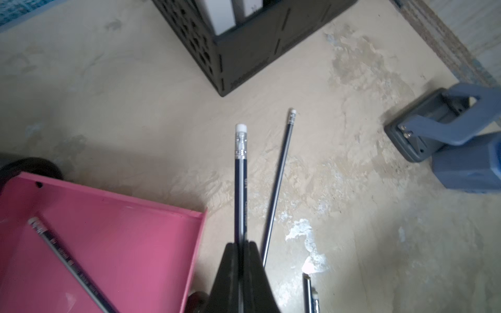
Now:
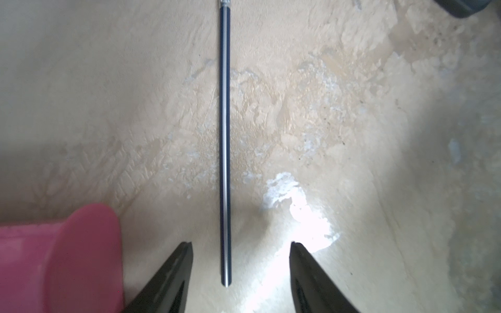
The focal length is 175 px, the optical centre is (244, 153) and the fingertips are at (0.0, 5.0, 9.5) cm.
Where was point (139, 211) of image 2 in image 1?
[218, 218]
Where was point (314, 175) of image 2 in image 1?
[321, 225]
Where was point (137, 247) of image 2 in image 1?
[209, 238]
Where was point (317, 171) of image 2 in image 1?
[323, 224]
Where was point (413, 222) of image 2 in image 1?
[374, 271]
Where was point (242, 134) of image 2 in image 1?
[285, 190]
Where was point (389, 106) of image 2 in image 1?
[368, 198]
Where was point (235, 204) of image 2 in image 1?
[273, 229]
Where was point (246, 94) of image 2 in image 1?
[292, 169]
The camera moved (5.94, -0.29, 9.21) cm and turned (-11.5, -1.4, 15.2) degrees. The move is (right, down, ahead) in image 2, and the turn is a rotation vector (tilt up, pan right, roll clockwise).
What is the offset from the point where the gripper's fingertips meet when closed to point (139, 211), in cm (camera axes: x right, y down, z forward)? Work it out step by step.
Same point in image 1: (218, 218)
Lens distortion: small
With the camera's turn undone = (218, 218) rotated by (11.5, 1.4, -15.2) degrees = (236, 184)
Shift in x = 236 - 139 = 97 px
Pixels from centre = 236 - 244 = -8 px
Depth = (focal length × move right - pixels from centre × move ahead) / shift = (175 × 5.94 - (-8) × 9.21) / 97 = (1039.5 - (-73.68)) / 97 = 1113.18 / 97 = 11.5 cm
Right of the camera ≈ -6.9 cm
Down from the camera ≈ 3.6 cm
From the fingertips = (right, down, depth) - fingertips = (-6.9, 3.6, 11.5) - (0.0, 5.0, 9.5) = (-6.9, -1.4, 2.0) cm
Between the fingers? no
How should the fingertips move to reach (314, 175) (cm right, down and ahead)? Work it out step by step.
Same point in image 1: (321, 225)
Lens distortion: small
With the camera's turn undone = (321, 225) rotated by (11.5, 1.4, -15.2) degrees = (333, 166)
Shift in x = 333 - 314 = 19 px
Pixels from centre = 333 - 244 = 89 px
Depth = (focal length × move right - pixels from centre × move ahead) / shift = (175 × 5.94 - 89 × 9.21) / 19 = (1039.5 - 819.69) / 19 = 219.81 / 19 = 11.6 cm
Right of the camera = (x - centre x) × depth / focal length = (314 - 244) × 11.6 / 175 = 4.6 cm
Down from the camera = (y - centre y) × depth / focal length = (175 - 153) × 11.6 / 175 = 1.5 cm
From the fingertips = (right, down, depth) - fingertips = (4.6, 1.5, 11.6) - (0.0, 5.0, 9.5) = (4.6, -3.5, 2.1) cm
Between the fingers? no
